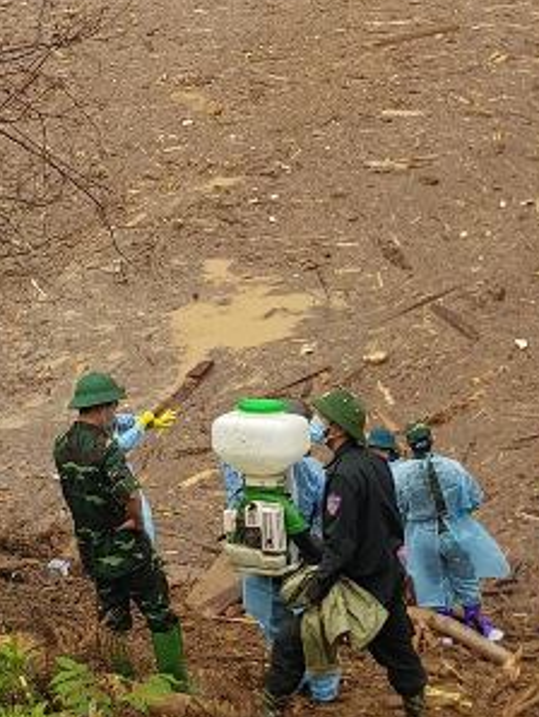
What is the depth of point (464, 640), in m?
5.766
